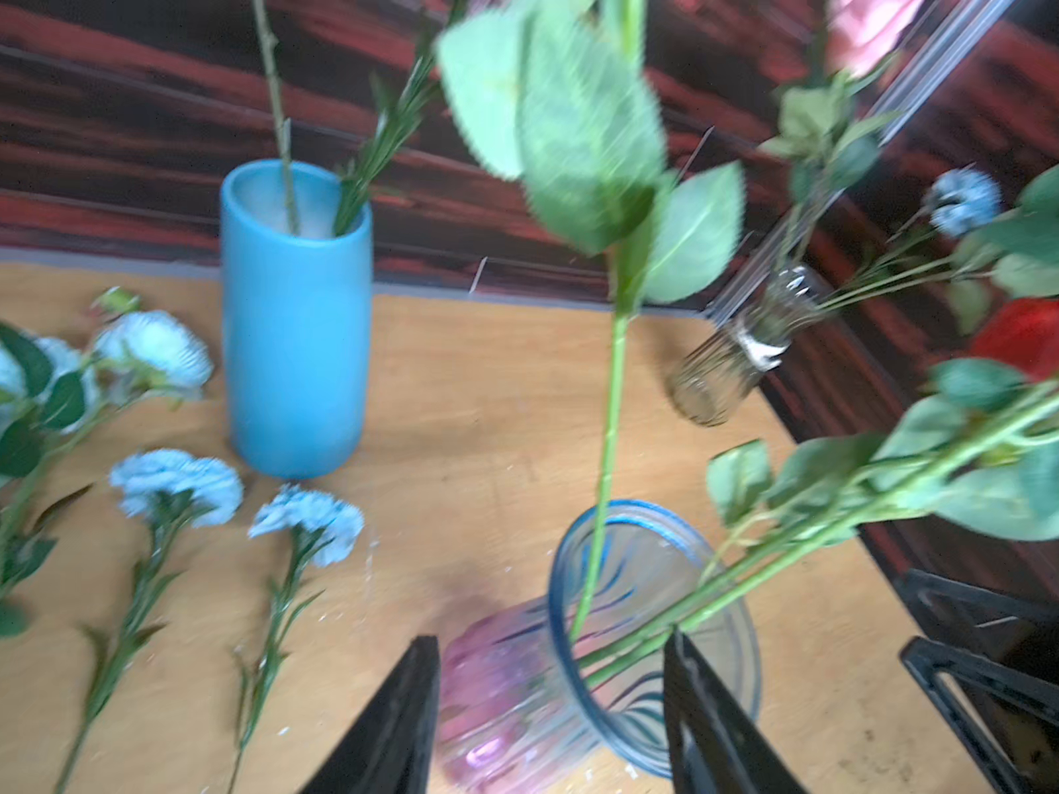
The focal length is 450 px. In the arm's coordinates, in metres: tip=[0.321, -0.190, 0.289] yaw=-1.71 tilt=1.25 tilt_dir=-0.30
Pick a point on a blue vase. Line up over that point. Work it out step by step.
Blue vase: pixel (294, 282)
Where the gripper would land: (360, 778)
Offset right in the picture: about -0.108 m
Offset up in the picture: about 0.181 m
Picture right, in the arm's axes = (cos(yaw), sin(yaw)) = (cos(-1.71), sin(-1.71)) = (-0.139, -0.990)
Picture up, in the arm's axes = (-sin(yaw), cos(yaw)) = (0.990, -0.139)
Move = offset right * picture right + offset up * picture up = -0.108 * (-0.139, -0.990) + 0.181 * (0.990, -0.139) = (0.194, 0.082) m
Target = tip + move = (0.321, -0.190) + (0.194, 0.082) = (0.515, -0.108) m
Distance to move = sqrt(0.194^2 + 0.082^2) = 0.211 m
Lined up already (within 0.02 m)? 0.211 >= 0.02, so no
